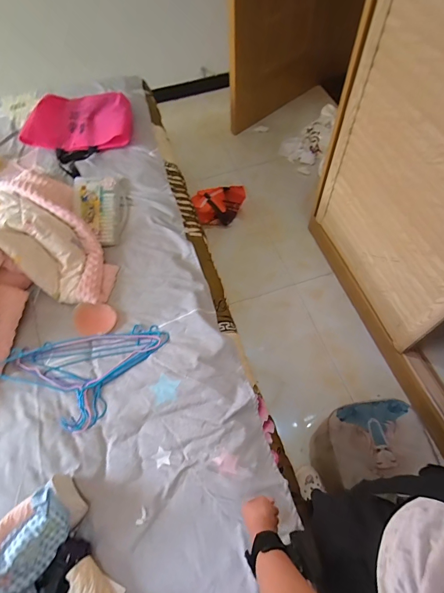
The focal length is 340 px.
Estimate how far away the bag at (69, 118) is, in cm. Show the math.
Edges: (19, 131), (133, 126)
Actual size ≈ 42.6 cm
Size in the image = sqrt((133 - 19)^2 + (131 - 126)^2) = 114 px
Distance from the camera = focal length * actual size / size in the image = 340 * 42.6 / 114 = 127.1 cm
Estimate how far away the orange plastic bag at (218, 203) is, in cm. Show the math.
Edges: (191, 199), (245, 199)
Actual size ≈ 26.2 cm
Size in the image = 245 - 191 = 54 px
Distance from the camera = focal length * actual size / size in the image = 340 * 26.2 / 54 = 165.0 cm
